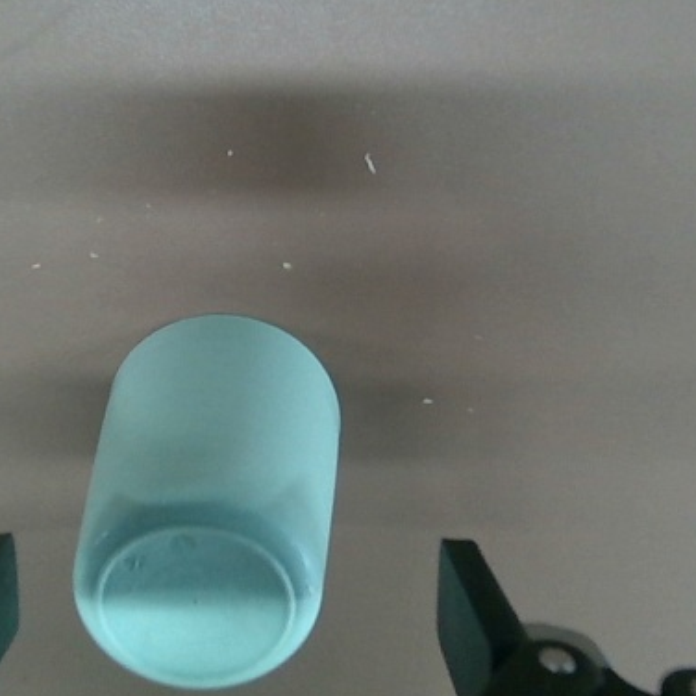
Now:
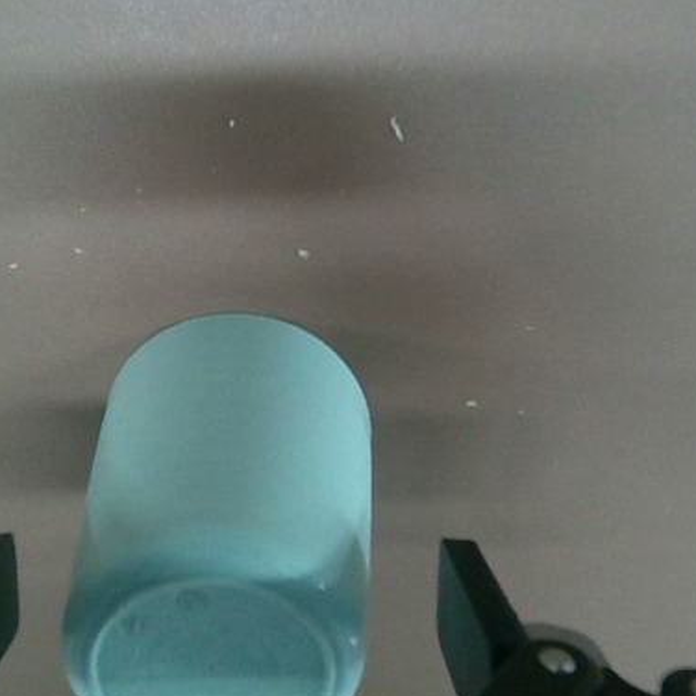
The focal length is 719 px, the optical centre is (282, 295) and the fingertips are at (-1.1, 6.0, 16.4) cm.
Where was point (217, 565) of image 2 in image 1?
[205, 519]
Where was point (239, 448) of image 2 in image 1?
[227, 429]
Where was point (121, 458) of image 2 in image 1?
[123, 434]
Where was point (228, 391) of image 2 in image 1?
[219, 381]
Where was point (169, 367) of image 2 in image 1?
[167, 360]
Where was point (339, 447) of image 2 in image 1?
[311, 432]
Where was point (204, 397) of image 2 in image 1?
[198, 385]
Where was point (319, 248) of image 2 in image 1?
[303, 261]
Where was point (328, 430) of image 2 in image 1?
[303, 417]
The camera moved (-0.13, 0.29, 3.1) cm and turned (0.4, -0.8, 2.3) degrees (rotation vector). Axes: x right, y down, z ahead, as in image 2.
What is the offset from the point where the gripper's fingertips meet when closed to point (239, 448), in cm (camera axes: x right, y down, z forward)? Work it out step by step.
In image 1: (227, 429)
Lens distortion: small, but there's too little parallax to triangulate reliably
Estimated depth ≈ 14.6 cm
Right of the camera = (x − centre x) × depth ÷ focal length = (239 − 282) × 14.6 ÷ 719 = -0.9 cm
Down from the camera = (y − centre y) × depth ÷ focal length = (448 − 295) × 14.6 ÷ 719 = 3.1 cm
Offset = (right, down, depth) − fingertips = (-0.9, 3.1, 14.6) − (-1.1, 6.0, 16.4) = (0.2, -2.9, -1.8) cm
Between the fingers? no
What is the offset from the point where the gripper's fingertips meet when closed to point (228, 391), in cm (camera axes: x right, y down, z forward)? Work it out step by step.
In image 1: (219, 381)
Lens distortion: small
Corrected for the turn = (219, 381) rotated by (-0.4, 0.8, -2.3) degrees = (233, 388)
Shift in x = 233 − 228 = 5 px, too small to triangulate
Estimated depth ≈ 16.5 cm
Right of the camera = (x − centre x) × depth ÷ focal length = (228 − 282) × 16.5 ÷ 719 = -1.2 cm
Down from the camera = (y − centre y) × depth ÷ focal length = (391 − 295) × 16.5 ÷ 719 = 2.2 cm
Offset = (right, down, depth) − fingertips = (-1.2, 2.2, 16.5) − (-1.1, 6.0, 16.4) = (-0.1, -3.8, 0.1) cm
Between the fingers? no
